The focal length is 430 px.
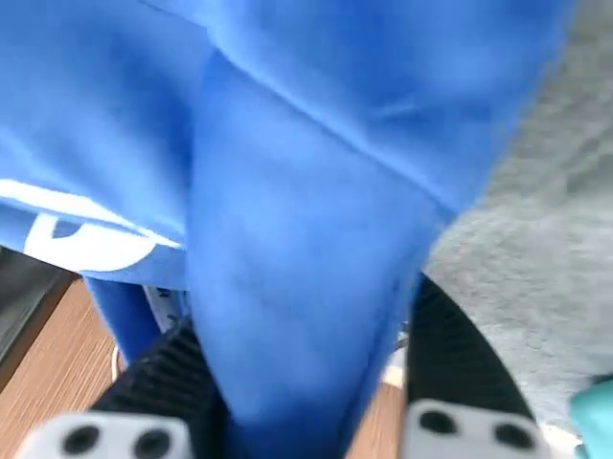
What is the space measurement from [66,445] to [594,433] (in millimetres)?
225

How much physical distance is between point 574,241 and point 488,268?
0.101ft

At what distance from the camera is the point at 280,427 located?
0.292ft

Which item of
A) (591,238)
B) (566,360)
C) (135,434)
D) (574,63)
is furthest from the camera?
(566,360)

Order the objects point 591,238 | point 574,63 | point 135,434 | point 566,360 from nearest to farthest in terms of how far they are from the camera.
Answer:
point 135,434
point 574,63
point 591,238
point 566,360

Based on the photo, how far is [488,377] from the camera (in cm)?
8.8

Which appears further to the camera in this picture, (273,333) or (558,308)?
(558,308)

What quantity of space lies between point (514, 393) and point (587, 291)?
0.338ft

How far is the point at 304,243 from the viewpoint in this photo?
8.5 centimetres

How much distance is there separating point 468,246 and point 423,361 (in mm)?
79

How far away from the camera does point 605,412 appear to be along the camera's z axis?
197mm

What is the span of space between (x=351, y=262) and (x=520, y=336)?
6.04 inches

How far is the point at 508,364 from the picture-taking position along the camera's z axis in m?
0.224

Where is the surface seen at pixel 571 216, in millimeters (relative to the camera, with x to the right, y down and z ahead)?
(84, -2, 136)

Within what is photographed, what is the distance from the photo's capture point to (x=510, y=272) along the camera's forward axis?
0.165 metres

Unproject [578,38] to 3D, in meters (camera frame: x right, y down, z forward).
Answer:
(0.060, -0.041, 0.095)

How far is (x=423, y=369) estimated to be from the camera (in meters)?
0.089

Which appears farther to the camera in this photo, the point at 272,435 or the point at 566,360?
the point at 566,360

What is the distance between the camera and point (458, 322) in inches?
4.09

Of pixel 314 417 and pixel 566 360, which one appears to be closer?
pixel 314 417

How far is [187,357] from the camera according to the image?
96 millimetres

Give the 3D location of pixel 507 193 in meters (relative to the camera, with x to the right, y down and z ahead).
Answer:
(0.064, -0.010, 0.135)

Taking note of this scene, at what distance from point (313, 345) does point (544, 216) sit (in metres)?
0.095
